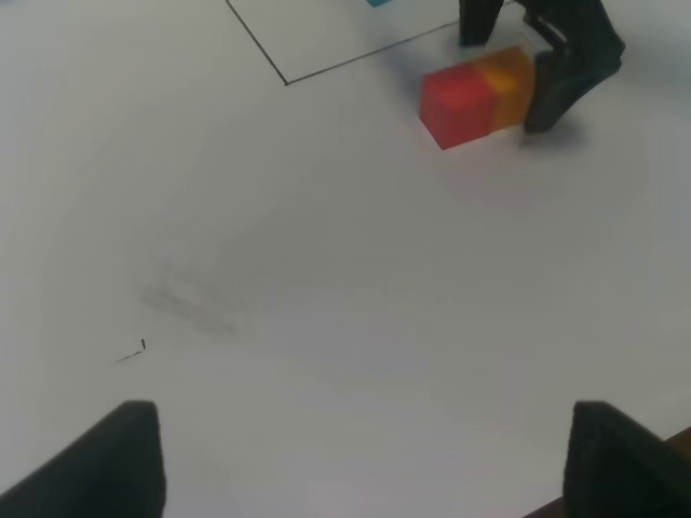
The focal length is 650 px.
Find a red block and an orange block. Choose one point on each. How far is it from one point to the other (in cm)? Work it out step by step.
Red block: at (459, 99), depth ~ 45.1 cm
Orange block: at (507, 70), depth ~ 45.9 cm
Difference across the image ~ 4.1 cm
Depth difference = 45.9 - 45.1 = 0.8 cm
Total distance = sqrt(difference across the image**2 + depth difference**2) = sqrt(4.1**2 + 0.8**2) = 4.2 cm
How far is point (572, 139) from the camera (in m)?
0.468
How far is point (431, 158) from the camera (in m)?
0.467
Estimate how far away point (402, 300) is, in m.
0.399
